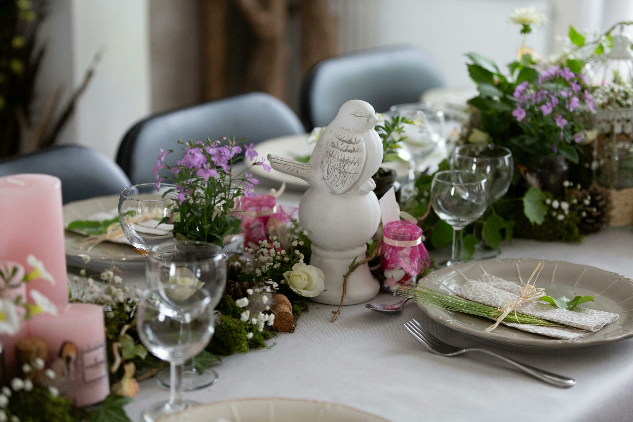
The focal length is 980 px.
**will need to grip the wine glass at (190, 274), how wide is it
Give it in centimetres.**
The width of the wine glass at (190, 274) is 7.0 centimeters.

**will need to grip the small pink candle at (85, 345), how wide is it
Give it in centimetres.**
The width of the small pink candle at (85, 345) is 5.7 centimeters.

**Please, the length of the silver fork at (456, 351) (centimetres)?**
Measured along its longest side, the silver fork at (456, 351) is about 18.1 centimeters.

**If you measured from the camera, would the wine glass at (190, 274) or the white plate at (299, 151) be closer?**
Comparing the wine glass at (190, 274) and the white plate at (299, 151), the smaller distance from the camera belongs to the wine glass.

